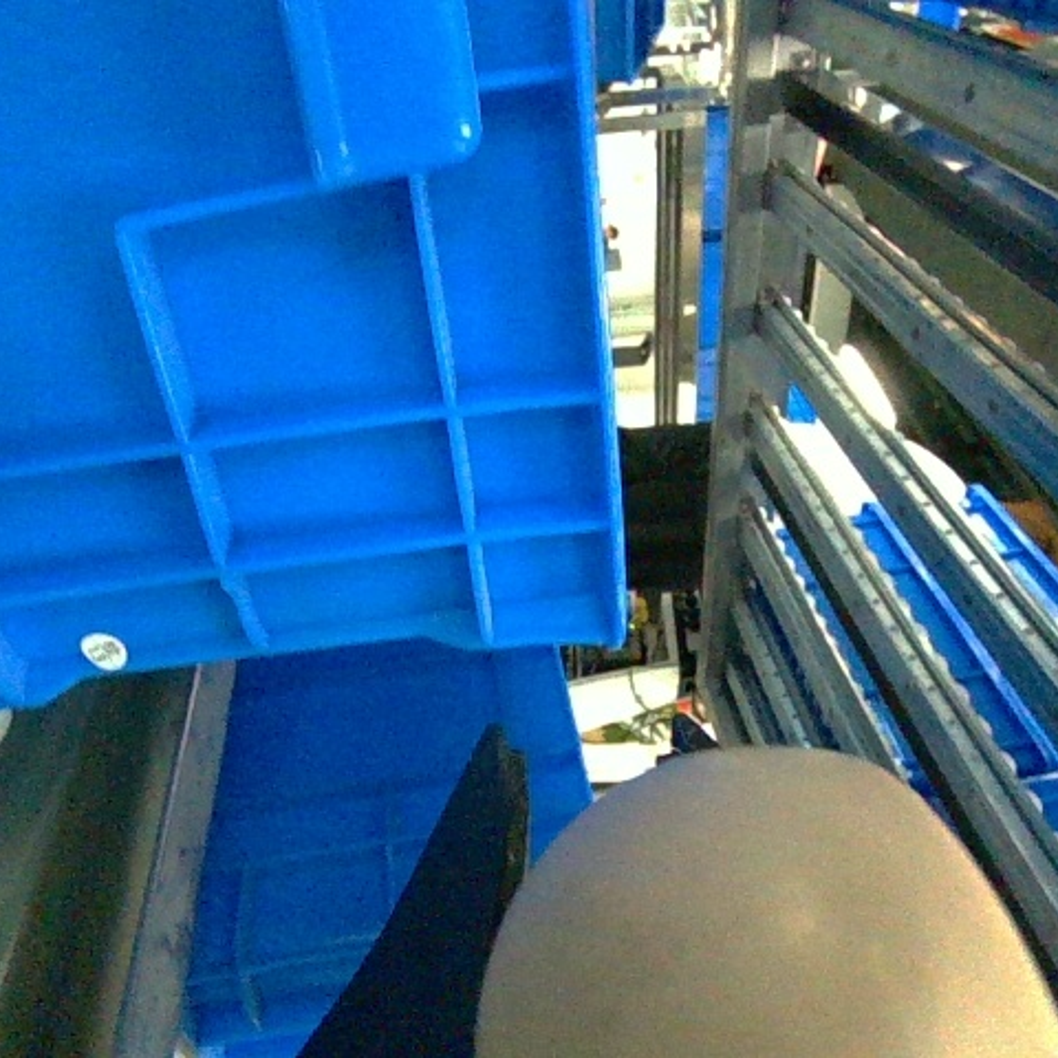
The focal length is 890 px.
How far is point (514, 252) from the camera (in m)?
0.16
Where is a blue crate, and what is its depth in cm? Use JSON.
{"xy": [219, 331], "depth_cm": 16.2}
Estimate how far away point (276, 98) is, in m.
0.14
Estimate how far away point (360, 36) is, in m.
0.13
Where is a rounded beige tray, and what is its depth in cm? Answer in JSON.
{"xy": [768, 913], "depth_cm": 7.0}
